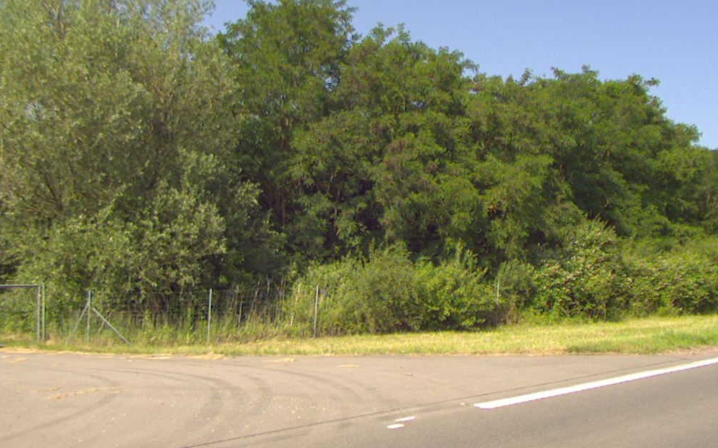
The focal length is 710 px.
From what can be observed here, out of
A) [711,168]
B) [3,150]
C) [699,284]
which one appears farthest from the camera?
[711,168]

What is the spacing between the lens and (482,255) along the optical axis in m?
28.9

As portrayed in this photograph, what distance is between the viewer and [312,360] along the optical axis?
13.4 m

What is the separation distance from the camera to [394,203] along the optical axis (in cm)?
2625

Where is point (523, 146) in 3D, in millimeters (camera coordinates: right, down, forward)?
(7025, -3161, 31496)

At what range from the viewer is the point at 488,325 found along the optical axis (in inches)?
1031

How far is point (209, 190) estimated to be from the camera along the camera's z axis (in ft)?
76.2

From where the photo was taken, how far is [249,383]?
32.6ft

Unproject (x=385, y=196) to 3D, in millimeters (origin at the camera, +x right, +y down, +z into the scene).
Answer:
(936, -952, 26514)

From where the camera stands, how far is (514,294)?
26918 mm

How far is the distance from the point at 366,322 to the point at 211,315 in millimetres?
5483

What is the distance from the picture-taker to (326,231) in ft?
99.4

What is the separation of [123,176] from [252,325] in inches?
213

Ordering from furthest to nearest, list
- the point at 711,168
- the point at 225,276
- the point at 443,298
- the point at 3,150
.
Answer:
the point at 711,168
the point at 443,298
the point at 225,276
the point at 3,150

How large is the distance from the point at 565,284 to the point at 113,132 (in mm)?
17587

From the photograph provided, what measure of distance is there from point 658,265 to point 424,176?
1310cm

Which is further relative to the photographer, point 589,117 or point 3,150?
point 589,117

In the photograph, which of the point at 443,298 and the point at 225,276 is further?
the point at 443,298

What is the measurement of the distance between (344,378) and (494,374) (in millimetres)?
2254

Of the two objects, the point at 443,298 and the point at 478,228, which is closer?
the point at 443,298

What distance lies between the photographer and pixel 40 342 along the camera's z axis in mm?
19048

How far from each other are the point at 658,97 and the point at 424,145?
18352mm

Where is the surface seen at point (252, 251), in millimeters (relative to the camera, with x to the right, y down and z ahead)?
(-3592, 890, 23606)
